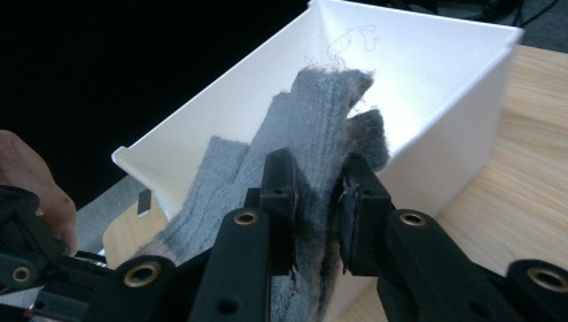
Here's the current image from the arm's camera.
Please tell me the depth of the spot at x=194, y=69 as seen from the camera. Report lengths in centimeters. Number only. 101.6
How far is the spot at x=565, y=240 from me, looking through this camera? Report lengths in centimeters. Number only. 23.5
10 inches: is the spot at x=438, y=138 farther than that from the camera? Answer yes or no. no
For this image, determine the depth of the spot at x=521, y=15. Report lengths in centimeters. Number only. 125.5
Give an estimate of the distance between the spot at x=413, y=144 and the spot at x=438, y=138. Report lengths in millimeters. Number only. 30
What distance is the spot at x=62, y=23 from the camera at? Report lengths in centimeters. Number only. 80.3
